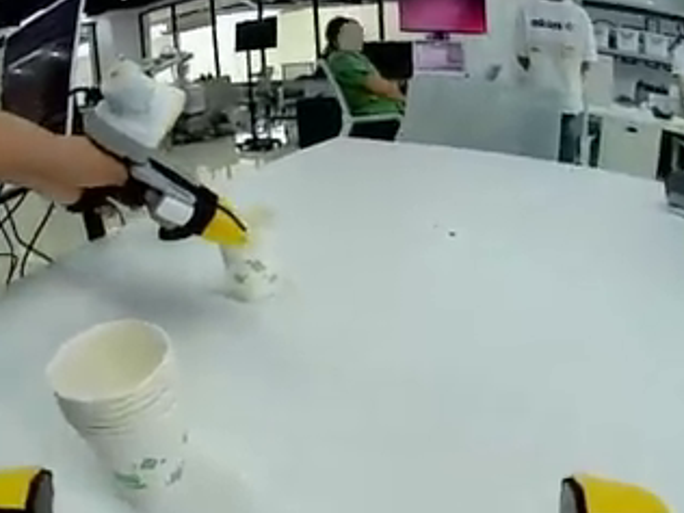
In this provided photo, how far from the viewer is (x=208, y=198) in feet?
1.337

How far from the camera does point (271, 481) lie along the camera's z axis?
0.883 ft

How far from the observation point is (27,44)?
577 millimetres

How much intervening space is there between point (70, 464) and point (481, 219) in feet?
2.061

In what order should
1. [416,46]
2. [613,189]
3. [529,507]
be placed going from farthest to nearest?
[416,46], [613,189], [529,507]

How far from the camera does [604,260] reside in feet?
1.796

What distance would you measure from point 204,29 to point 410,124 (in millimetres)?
4765

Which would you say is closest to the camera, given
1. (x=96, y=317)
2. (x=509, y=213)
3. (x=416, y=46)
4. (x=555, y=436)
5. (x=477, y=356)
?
(x=555, y=436)

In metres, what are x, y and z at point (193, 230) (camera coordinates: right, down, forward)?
(-0.129, -0.023, 0.384)

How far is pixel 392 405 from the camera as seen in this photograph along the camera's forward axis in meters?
0.335

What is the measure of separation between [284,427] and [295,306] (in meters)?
0.173

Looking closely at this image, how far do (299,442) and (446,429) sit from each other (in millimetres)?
107

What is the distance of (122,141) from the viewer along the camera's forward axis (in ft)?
1.097

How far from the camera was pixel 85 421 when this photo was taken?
0.655 feet

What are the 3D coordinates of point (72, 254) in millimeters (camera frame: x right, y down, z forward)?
(-414, -3, 616)

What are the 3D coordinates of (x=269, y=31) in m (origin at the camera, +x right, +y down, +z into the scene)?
(-0.641, -2.103, 3.849)

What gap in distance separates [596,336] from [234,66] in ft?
18.000

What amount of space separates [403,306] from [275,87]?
4.742 meters

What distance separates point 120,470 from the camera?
8.79 inches

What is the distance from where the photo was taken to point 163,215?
365 mm

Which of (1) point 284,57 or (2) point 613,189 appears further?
(1) point 284,57

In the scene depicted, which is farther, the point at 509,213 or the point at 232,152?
the point at 232,152

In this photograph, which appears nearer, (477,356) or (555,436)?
(555,436)
